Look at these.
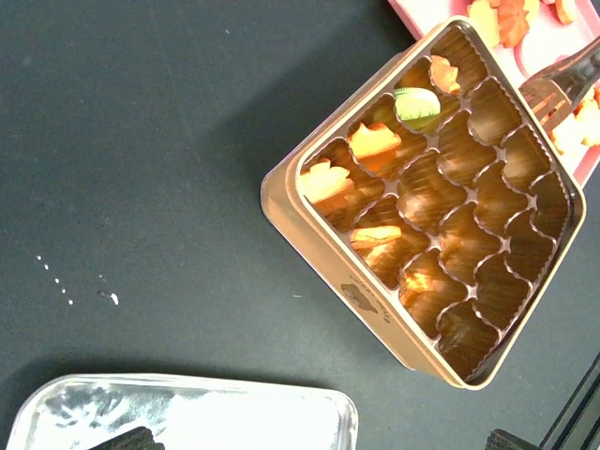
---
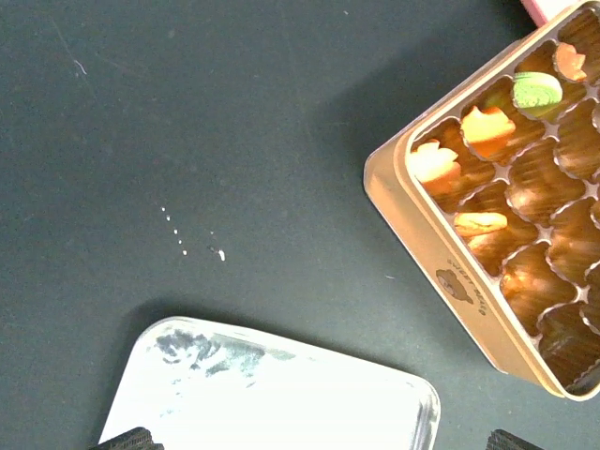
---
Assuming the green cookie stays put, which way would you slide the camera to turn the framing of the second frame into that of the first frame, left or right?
right
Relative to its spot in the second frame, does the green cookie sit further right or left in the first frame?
left
